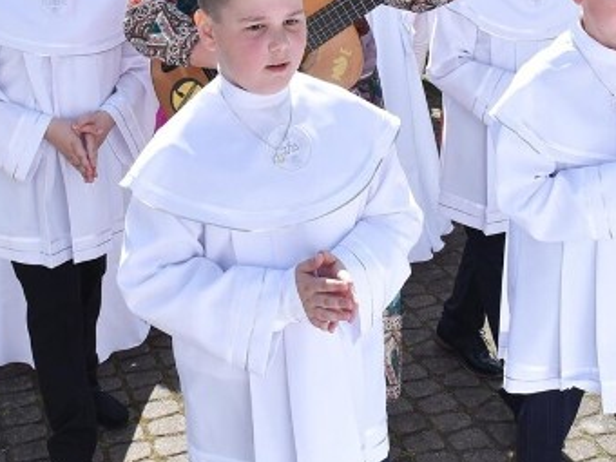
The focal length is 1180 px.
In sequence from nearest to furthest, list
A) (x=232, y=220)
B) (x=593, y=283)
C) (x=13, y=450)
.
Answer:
(x=232, y=220) → (x=593, y=283) → (x=13, y=450)

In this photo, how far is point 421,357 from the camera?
5.27 m

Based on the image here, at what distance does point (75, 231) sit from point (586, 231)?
1.84 m

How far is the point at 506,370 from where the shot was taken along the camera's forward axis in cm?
360

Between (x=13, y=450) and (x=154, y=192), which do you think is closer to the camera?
(x=154, y=192)

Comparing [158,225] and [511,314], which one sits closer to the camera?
[158,225]

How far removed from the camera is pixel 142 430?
15.9ft

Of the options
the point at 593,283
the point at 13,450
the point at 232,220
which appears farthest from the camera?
the point at 13,450

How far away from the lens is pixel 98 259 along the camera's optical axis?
463 centimetres

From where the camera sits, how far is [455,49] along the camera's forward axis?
15.7ft

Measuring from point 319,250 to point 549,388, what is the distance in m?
0.98

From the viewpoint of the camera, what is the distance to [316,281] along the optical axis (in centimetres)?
282

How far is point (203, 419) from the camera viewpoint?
10.4 feet

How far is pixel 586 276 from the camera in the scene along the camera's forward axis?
3.50 m

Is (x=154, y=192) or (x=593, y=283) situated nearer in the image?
(x=154, y=192)

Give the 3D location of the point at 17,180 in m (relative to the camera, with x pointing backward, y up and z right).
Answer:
(-4.17, 0.18, -0.99)

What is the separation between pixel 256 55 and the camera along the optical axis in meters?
2.95

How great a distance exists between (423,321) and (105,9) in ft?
7.41

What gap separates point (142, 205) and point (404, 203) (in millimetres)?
688

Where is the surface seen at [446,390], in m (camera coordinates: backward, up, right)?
(-4.96, -0.66, 0.58)

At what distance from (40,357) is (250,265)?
1515 mm

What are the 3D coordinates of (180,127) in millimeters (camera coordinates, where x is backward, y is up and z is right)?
(-3038, 263, -321)

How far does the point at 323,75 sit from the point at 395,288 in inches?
45.8
